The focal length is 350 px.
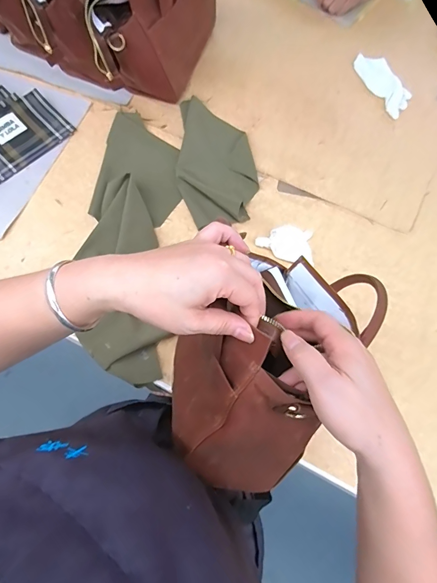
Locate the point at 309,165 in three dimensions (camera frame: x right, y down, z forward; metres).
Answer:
(0.184, -0.256, 0.701)

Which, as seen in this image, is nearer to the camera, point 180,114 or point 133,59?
point 133,59

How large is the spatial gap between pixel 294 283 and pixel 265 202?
0.24m

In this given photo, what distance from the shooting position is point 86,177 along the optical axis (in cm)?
67.8

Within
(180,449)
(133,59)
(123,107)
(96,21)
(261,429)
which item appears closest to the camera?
(261,429)

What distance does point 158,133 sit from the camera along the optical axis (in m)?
0.72

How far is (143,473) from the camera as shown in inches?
9.23

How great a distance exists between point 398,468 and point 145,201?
1.867 feet

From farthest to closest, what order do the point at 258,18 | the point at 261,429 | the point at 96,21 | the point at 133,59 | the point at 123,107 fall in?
the point at 258,18 > the point at 123,107 > the point at 133,59 > the point at 96,21 > the point at 261,429

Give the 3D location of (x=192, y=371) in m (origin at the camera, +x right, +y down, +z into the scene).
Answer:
(-0.030, 0.094, 0.408)

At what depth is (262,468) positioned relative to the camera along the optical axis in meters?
0.36

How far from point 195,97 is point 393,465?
73.1 cm

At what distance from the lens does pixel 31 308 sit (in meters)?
0.26

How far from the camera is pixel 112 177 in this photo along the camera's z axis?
66.9 cm

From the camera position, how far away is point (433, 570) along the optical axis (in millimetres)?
217

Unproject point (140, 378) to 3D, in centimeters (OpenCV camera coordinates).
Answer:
(-12.9, 14.3, 57.1)

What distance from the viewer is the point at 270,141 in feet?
2.34

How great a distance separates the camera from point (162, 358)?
0.58 metres

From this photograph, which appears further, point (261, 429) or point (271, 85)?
point (271, 85)

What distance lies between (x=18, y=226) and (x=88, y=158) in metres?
0.19

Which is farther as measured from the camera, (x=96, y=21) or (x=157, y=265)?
(x=96, y=21)

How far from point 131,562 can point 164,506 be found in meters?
0.04

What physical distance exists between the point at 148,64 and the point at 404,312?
2.167ft
